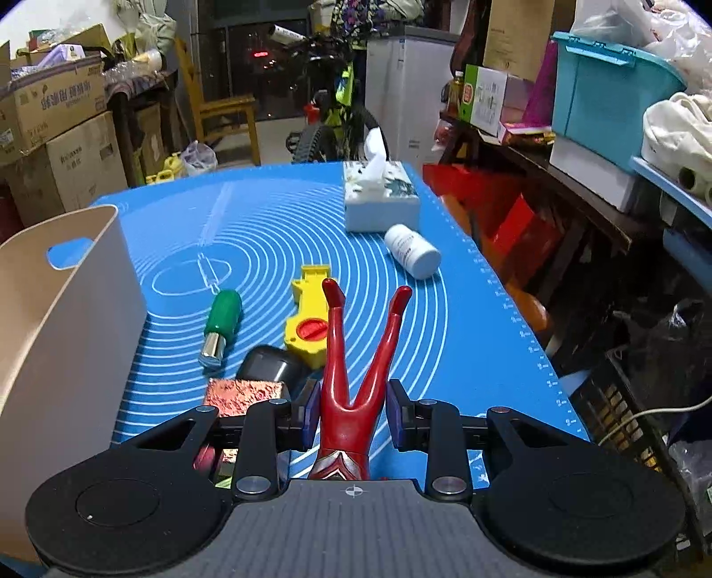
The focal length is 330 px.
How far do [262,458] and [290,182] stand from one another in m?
0.540

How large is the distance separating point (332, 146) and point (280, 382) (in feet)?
2.605

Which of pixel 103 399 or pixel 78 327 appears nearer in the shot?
pixel 78 327

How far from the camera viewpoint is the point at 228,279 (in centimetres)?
33.9

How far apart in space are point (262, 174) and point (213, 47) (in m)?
2.501

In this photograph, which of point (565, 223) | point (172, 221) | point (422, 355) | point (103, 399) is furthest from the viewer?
point (565, 223)

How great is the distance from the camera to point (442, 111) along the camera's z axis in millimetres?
1136

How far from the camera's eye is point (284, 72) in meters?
2.447

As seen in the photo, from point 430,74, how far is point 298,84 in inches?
79.91

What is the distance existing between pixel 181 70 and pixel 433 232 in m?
1.900

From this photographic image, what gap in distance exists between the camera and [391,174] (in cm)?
41.2

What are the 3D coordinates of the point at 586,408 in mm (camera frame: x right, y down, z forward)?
(479, 199, 551)

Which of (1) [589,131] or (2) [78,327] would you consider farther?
(1) [589,131]

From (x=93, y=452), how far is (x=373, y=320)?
256mm

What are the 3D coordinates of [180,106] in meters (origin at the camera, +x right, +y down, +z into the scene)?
(-1.050, -1.236, 1.496)

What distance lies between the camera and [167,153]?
147.8cm

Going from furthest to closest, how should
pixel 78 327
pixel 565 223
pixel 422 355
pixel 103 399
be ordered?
1. pixel 565 223
2. pixel 422 355
3. pixel 103 399
4. pixel 78 327

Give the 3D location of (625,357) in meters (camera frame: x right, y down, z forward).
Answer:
(0.532, 0.088, 0.495)

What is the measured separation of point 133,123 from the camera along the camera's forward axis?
1.006m

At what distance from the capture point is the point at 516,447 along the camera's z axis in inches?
2.67

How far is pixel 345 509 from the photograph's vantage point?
0.170ft

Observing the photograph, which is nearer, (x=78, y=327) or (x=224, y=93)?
(x=78, y=327)

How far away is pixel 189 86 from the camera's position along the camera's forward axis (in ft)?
4.688
